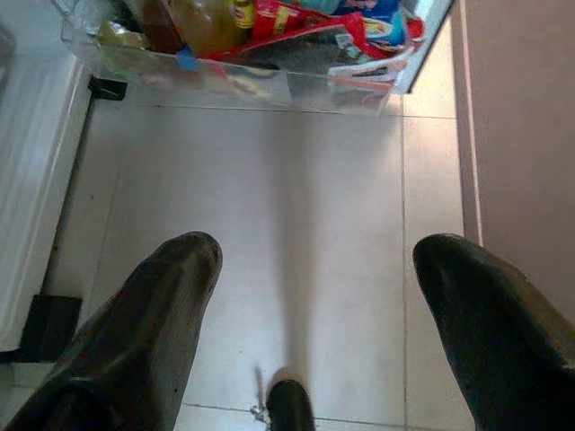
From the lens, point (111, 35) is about 0.573 m away.
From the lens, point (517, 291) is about 0.067 m away.
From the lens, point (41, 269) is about 0.661 m away.
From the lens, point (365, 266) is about 0.694 m away.
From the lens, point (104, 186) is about 0.747 m away.
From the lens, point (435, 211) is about 0.717 m away.
